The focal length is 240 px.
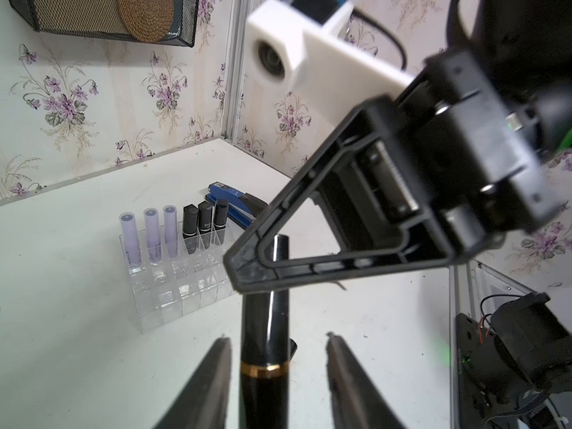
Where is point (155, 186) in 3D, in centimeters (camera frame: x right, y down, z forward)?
(-27.9, -5.6, 50.6)

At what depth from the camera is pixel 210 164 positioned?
62.8cm

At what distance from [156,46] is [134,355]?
572 mm

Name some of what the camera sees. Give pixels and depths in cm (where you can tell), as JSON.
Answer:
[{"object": "held lipstick", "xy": [265, 334]}, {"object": "blue stapler", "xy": [236, 202], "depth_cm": 47.7}]

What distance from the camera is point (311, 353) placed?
33.7 cm

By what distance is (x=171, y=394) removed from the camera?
263 millimetres

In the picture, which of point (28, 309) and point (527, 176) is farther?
point (28, 309)

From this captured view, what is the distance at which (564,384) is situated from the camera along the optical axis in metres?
0.260

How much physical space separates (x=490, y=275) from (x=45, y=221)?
35.39 inches

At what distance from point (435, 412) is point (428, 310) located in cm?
16.6

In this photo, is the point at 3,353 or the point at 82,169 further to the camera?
the point at 82,169

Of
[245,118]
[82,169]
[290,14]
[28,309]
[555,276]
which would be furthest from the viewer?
[245,118]

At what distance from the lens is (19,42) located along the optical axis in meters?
0.351

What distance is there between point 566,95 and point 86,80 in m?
0.633

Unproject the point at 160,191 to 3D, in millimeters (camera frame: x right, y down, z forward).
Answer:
(-265, -46, 500)

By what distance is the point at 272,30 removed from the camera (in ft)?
0.366

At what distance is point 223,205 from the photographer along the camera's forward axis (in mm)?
355

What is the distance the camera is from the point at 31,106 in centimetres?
39.2
